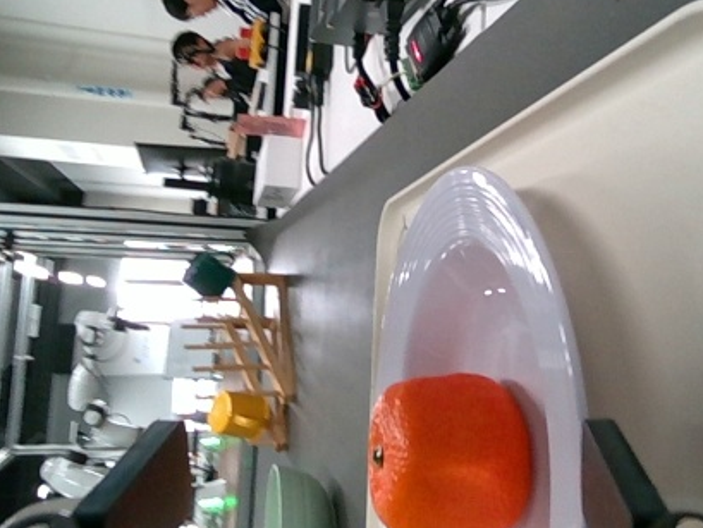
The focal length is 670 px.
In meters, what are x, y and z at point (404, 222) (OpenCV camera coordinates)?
(0.039, -0.030, 0.474)

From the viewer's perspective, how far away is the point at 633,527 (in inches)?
4.45

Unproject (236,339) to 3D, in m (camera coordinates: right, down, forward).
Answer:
(-0.199, 0.130, 1.206)

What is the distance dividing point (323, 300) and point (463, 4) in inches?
18.27

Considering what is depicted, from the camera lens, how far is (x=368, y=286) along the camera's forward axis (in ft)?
1.890

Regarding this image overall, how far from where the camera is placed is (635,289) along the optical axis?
20.2 cm

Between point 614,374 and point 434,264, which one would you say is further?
point 434,264

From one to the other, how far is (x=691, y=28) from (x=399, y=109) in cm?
35.3

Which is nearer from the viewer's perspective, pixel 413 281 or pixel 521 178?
pixel 521 178

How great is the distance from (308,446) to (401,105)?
47.2 cm

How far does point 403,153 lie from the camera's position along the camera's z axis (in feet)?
1.622

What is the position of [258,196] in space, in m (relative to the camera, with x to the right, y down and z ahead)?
(-0.169, -0.126, 1.248)

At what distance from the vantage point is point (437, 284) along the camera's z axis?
1.132 feet

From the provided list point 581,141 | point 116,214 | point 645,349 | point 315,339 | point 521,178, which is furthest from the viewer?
point 116,214

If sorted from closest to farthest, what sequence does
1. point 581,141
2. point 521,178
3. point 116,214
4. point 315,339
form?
1. point 581,141
2. point 521,178
3. point 315,339
4. point 116,214

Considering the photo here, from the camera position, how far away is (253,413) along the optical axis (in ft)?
3.480

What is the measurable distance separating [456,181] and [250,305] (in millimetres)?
898

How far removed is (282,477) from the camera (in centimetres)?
66.1

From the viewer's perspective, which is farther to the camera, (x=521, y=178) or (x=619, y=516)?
(x=521, y=178)

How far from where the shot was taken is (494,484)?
0.252 metres

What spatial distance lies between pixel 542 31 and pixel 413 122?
0.197 meters

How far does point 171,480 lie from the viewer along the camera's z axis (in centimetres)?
15.0

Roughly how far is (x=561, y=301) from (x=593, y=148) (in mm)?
76
